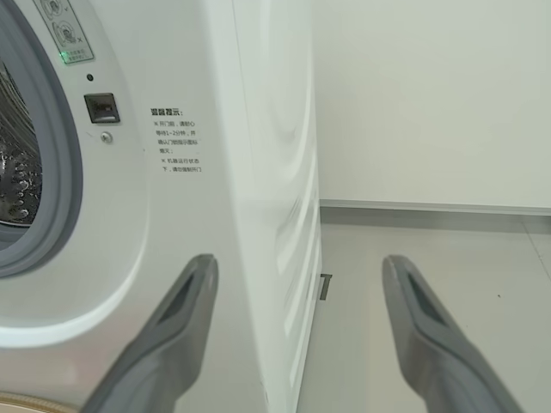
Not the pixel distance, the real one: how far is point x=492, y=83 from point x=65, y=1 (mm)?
Looks like 717 millimetres.
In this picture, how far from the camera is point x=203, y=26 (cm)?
About 25.3 centimetres.
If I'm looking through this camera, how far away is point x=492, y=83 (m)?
Close to 0.767 metres.
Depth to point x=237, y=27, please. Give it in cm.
I'd estimate 30.2 centimetres.
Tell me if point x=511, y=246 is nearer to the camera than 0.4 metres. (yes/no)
No
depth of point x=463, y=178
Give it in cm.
Estimated at 85.6 centimetres.
